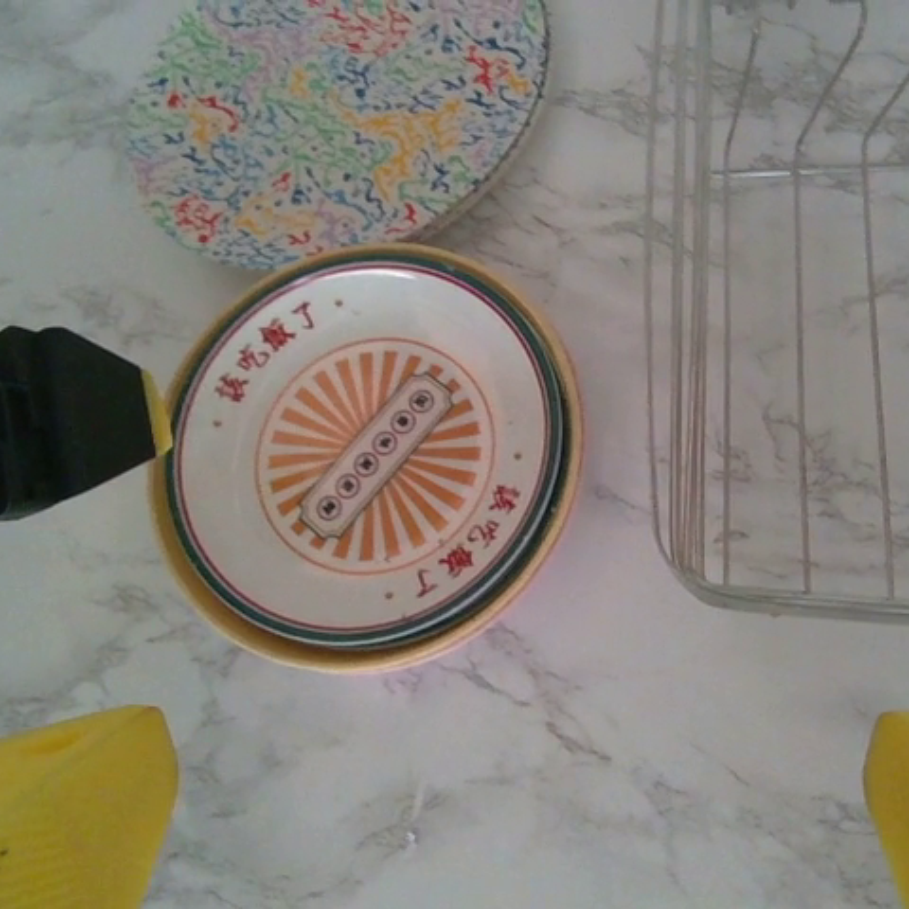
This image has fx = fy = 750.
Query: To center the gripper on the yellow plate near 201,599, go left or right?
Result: left
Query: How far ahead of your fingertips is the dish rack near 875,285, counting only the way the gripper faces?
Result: 27.7 cm
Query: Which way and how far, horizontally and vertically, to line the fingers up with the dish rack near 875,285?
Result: right by 16.3 cm, up by 0.3 cm
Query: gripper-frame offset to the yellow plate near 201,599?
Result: left by 13.6 cm, down by 11.4 cm, forward by 19.2 cm
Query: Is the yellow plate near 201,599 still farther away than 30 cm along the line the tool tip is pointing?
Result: no
